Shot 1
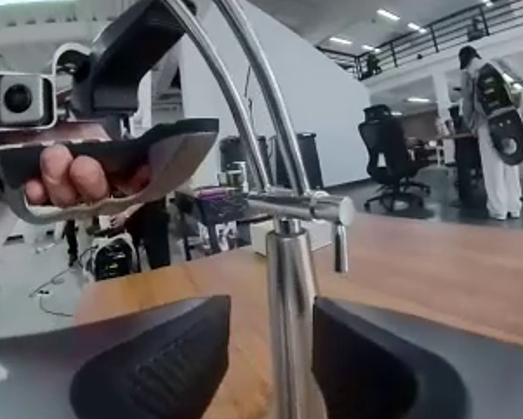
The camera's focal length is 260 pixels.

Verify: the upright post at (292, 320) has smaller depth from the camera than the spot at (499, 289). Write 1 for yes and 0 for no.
1
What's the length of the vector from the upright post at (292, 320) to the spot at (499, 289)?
About 19.4 inches apart.
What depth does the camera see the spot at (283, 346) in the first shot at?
That's 4.9 inches.
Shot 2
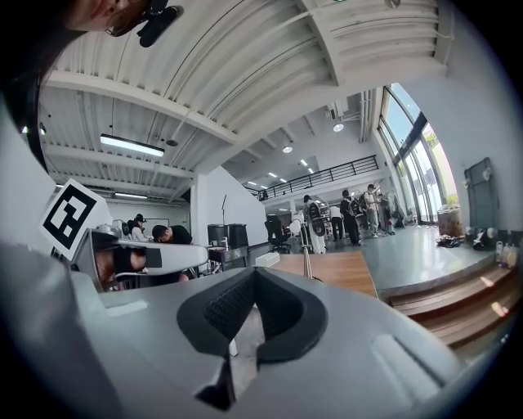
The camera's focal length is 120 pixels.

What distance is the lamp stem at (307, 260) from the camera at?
Approximately 25.3 inches.
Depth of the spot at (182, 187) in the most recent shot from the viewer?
150.7 inches, roughly.
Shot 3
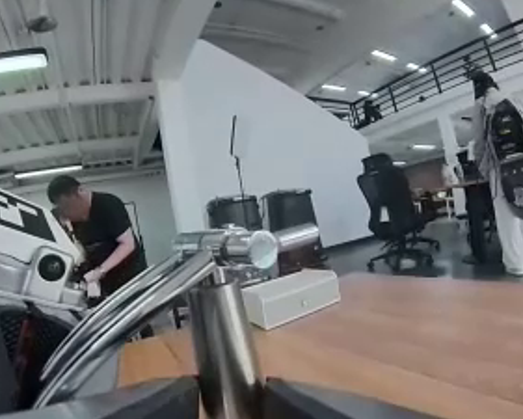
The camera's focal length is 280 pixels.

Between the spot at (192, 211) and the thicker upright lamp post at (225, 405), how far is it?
My estimate is 112.6 inches.
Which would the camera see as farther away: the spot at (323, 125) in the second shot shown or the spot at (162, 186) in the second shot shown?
My answer is the spot at (323, 125) in the second shot shown.
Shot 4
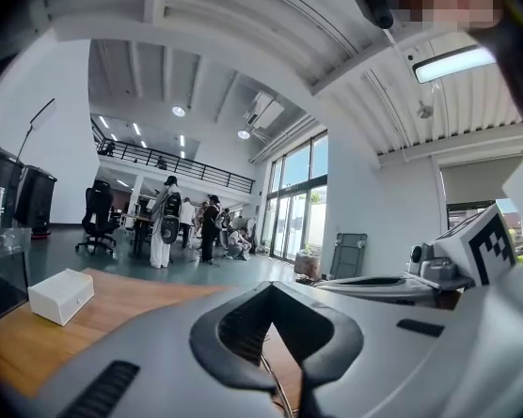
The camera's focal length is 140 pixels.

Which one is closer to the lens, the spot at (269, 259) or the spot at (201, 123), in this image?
That would be the spot at (269, 259).
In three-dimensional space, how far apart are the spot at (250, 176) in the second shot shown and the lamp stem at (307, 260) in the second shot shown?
Looks like 358.2 inches.
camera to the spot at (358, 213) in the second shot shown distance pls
It's about 106.6 inches away.
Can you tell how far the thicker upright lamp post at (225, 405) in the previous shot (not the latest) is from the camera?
It's roughly 3.7 inches from the lens.
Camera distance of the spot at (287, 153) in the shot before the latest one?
Estimated at 168.7 inches.
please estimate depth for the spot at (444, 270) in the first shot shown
Somewhere near 19.3 inches.
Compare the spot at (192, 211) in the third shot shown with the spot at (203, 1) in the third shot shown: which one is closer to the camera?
That's the spot at (203, 1) in the third shot shown.
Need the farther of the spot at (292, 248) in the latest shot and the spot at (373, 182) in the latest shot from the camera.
The spot at (292, 248) in the latest shot is more distant.
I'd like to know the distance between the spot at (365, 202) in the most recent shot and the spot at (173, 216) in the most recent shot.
Just about 139.6 inches.
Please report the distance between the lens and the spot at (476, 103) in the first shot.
About 68.7 inches from the camera.
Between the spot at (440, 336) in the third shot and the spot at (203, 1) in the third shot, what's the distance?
Looks like 94.8 inches.
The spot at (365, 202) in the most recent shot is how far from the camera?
The camera is 96.5 inches from the spot at (365, 202) in the most recent shot.
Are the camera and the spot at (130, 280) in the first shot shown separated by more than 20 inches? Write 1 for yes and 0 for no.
1
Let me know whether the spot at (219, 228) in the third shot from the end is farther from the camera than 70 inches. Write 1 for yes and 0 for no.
1
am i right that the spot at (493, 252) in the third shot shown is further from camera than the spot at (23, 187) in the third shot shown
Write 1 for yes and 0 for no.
0
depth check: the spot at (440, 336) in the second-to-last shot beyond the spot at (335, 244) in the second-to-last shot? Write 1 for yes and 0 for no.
0
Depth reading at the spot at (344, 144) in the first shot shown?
Around 187.9 inches.
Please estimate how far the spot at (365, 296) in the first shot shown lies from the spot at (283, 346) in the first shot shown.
It comes to 16.2 inches.
